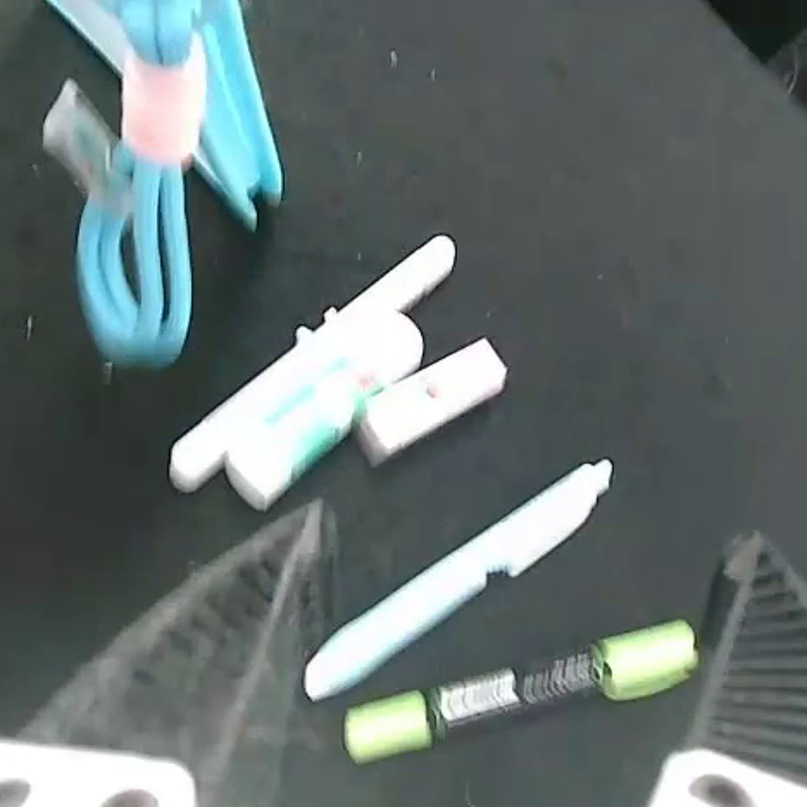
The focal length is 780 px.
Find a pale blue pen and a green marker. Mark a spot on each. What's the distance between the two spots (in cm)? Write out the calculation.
Pale blue pen: at (507, 549), depth ≈ 28.5 cm
Green marker: at (640, 663), depth ≈ 28.8 cm
Gap across the image ≈ 6.5 cm
Depth gap = 28.8 - 28.5 = 0.3 cm
Total distance = √(gap across the image² + depth gap²) = √(6.5² + 0.3²) = 6.5 cm
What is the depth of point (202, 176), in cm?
29.8
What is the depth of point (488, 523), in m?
0.289
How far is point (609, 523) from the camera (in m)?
0.305
